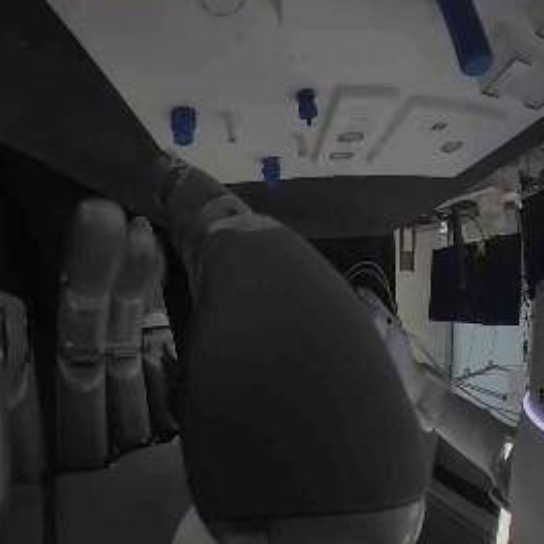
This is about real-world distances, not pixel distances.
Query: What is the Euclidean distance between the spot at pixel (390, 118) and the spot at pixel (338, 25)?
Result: approx. 12.7 cm
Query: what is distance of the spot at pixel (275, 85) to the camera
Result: approx. 18.7 cm
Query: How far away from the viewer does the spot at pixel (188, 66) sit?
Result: approx. 15.6 cm
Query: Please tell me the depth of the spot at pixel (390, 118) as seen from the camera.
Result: approx. 22.9 cm
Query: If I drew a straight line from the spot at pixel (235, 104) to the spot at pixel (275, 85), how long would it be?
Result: approx. 3.5 cm
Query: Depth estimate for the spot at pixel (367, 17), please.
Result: approx. 11.8 cm
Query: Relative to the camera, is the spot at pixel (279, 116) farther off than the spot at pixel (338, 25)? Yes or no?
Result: yes
